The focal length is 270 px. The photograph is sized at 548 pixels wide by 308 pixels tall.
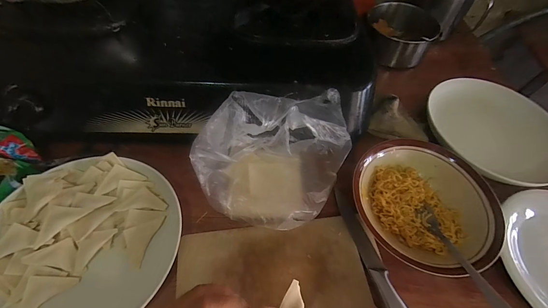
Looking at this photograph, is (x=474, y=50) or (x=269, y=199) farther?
(x=474, y=50)

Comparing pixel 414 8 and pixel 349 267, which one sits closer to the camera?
pixel 349 267

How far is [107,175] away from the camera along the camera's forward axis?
35.3 centimetres

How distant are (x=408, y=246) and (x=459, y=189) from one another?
4.50 inches

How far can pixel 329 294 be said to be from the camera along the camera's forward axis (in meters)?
0.31

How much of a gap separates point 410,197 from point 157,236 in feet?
1.08

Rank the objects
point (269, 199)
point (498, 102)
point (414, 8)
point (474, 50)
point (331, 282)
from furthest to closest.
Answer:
point (474, 50) → point (414, 8) → point (498, 102) → point (269, 199) → point (331, 282)

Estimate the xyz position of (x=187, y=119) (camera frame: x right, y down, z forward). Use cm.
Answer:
(-11.9, -4.8, 37.4)

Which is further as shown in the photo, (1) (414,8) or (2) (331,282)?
(1) (414,8)

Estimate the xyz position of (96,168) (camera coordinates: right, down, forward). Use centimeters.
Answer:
(-23.0, 1.8, 35.2)

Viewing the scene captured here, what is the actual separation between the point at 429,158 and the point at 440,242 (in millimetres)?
120

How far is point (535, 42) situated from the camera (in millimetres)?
655

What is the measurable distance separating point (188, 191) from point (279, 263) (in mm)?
158

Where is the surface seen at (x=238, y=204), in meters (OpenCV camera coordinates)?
(-0.044, 0.063, 0.340)

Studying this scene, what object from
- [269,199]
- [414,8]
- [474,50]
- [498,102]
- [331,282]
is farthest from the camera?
[474,50]

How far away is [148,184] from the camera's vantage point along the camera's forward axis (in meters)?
0.36

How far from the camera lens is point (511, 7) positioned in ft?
2.42

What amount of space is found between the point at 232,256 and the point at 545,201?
41.6 centimetres

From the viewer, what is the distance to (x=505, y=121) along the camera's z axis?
0.45m

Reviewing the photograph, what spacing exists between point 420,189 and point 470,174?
6.9 cm

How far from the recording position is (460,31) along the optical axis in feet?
1.99

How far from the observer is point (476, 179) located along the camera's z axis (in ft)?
1.17

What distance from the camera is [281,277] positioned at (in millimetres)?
314
